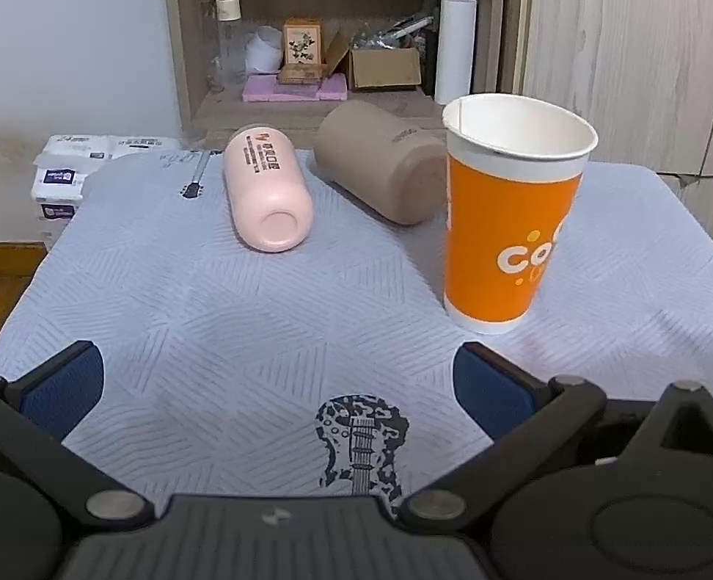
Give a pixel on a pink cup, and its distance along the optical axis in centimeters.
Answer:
[267,199], 38.0 centimeters

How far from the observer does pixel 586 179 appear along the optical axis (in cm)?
52.5

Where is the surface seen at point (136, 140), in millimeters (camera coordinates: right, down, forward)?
(-445, -300, 1020)

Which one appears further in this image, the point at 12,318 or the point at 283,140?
the point at 283,140

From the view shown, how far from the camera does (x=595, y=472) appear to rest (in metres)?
0.069

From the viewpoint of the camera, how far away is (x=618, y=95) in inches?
28.96

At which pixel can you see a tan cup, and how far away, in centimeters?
[382,173], 41.3 centimeters

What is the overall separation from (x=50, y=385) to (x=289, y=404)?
0.205 meters

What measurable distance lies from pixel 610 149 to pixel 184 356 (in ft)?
2.437

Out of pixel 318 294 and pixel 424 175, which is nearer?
pixel 318 294

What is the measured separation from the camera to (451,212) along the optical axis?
1.049 ft

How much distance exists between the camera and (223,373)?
321 millimetres

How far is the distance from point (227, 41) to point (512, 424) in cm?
91.4

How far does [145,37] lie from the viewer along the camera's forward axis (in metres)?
1.034

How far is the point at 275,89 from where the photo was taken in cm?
87.3

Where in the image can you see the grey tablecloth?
(265, 322)

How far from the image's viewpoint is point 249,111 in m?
0.840

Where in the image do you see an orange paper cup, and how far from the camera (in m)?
(511, 221), 0.292 m

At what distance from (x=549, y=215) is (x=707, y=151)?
74.9 cm

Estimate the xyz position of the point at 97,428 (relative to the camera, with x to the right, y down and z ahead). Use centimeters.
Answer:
(-14.3, 8.2, 27.9)

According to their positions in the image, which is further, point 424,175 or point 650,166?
point 650,166
